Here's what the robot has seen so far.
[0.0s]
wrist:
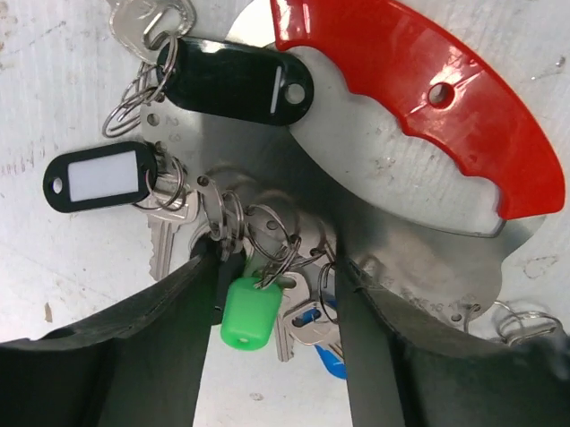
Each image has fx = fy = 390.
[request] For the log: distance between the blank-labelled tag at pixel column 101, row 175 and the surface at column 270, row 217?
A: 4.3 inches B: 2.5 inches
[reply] B
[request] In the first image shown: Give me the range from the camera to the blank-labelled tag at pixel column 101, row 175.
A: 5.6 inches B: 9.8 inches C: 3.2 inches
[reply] A
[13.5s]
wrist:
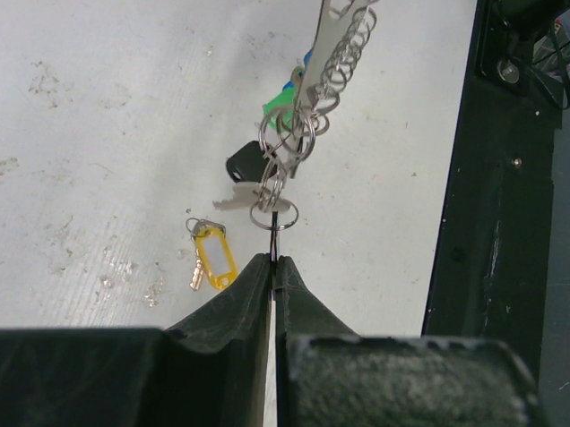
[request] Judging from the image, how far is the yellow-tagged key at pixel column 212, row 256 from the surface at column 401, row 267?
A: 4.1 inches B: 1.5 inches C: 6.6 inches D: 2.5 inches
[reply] C
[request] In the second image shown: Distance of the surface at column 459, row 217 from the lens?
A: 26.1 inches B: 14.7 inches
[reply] B
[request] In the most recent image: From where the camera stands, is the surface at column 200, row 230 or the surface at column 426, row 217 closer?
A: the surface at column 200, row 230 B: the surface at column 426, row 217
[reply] A
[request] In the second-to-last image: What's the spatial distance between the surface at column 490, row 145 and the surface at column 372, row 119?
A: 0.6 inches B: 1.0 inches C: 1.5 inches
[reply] C
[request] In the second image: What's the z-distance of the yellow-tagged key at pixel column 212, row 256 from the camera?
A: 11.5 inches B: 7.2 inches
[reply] A
